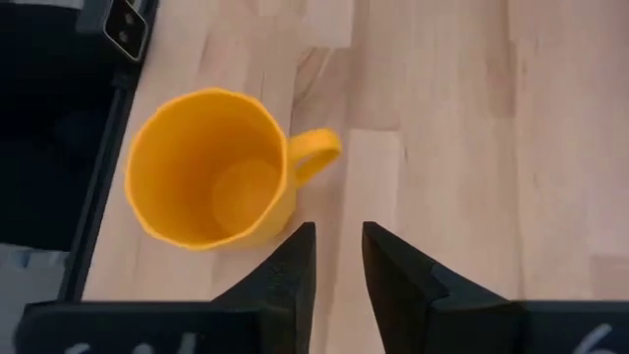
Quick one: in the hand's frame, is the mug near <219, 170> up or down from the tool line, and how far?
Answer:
Down 2.9 cm
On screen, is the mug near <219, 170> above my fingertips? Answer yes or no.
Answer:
Yes
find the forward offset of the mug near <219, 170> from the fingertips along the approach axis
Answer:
14.8 cm
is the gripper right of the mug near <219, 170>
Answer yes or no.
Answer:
Yes
